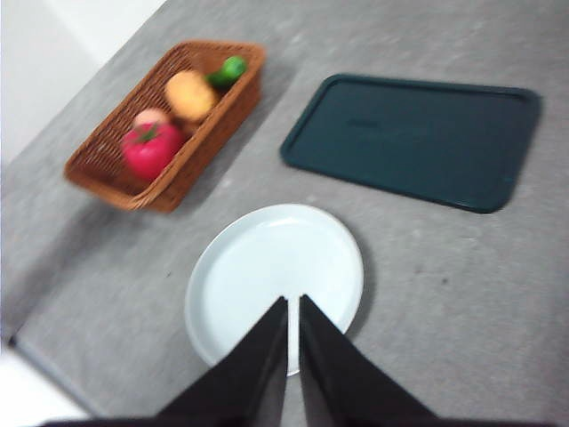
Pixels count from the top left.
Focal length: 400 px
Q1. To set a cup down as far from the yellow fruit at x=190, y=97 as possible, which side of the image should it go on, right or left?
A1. right

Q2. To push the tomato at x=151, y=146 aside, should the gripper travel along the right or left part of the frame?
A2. left

